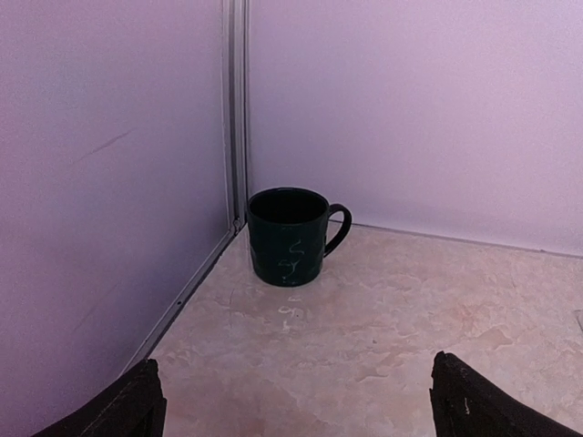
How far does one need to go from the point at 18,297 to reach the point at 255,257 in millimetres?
241

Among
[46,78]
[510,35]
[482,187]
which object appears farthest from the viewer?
[482,187]

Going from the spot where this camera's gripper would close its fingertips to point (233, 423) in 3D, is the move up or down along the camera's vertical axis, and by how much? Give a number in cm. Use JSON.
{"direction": "down", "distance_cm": 10.5}

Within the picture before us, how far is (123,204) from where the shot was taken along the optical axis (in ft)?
0.896

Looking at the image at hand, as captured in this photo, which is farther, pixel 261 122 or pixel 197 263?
pixel 261 122

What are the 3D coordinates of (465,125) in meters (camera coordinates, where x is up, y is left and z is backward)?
(0.133, -0.243, -0.397)

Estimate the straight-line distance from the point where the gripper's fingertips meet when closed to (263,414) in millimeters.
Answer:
161

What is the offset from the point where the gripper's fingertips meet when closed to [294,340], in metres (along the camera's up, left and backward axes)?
(-0.062, -0.001, -0.194)

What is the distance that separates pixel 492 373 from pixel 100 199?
1.274ft

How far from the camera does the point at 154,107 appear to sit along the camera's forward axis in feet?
0.965

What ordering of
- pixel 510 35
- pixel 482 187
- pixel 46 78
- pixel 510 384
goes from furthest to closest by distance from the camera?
1. pixel 482 187
2. pixel 510 35
3. pixel 510 384
4. pixel 46 78

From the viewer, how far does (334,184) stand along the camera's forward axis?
488 millimetres

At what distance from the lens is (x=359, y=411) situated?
22.1 centimetres

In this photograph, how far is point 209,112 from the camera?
0.408m

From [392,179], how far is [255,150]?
214 mm

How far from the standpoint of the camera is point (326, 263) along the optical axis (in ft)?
1.297

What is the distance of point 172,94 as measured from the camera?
320 millimetres

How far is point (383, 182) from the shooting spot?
46.8cm

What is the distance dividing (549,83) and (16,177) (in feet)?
1.981

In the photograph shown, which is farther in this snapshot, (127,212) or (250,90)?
(250,90)

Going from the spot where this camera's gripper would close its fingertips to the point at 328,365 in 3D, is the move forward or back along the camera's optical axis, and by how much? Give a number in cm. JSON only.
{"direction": "forward", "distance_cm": 16.7}

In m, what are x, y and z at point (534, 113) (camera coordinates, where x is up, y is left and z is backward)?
(0.153, -0.350, -0.357)

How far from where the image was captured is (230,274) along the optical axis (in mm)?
371

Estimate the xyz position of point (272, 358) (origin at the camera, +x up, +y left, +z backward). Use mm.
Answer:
(-123, 18, -268)

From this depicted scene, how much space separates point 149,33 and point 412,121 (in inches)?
13.70

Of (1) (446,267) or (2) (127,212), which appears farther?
(1) (446,267)

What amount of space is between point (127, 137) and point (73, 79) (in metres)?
0.083
